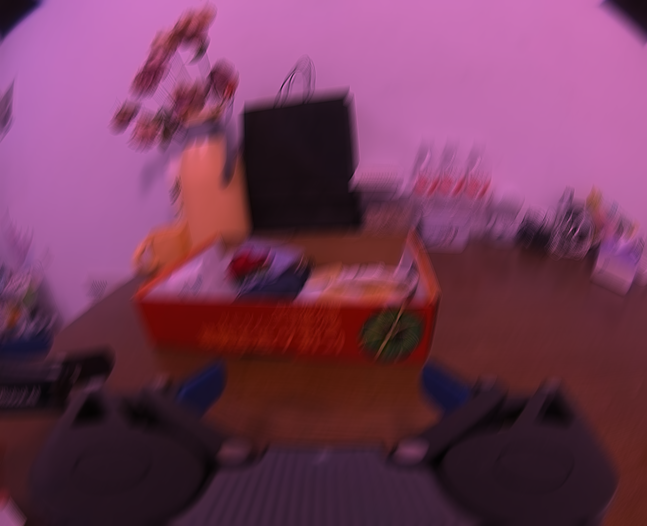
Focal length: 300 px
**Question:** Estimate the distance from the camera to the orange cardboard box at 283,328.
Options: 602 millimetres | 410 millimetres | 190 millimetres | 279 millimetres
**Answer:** 279 millimetres

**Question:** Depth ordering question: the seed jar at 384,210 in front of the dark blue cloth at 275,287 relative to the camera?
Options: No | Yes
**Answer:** No

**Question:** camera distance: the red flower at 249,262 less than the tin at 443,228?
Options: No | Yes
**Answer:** Yes

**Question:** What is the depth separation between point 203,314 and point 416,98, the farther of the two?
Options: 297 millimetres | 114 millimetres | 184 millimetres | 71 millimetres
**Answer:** 297 millimetres

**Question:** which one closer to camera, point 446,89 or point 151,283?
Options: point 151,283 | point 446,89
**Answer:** point 151,283

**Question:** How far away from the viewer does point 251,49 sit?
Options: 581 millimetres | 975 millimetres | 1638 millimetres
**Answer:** 581 millimetres

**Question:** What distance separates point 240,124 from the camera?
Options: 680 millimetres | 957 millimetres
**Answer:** 680 millimetres

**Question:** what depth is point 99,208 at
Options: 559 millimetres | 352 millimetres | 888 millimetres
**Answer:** 888 millimetres

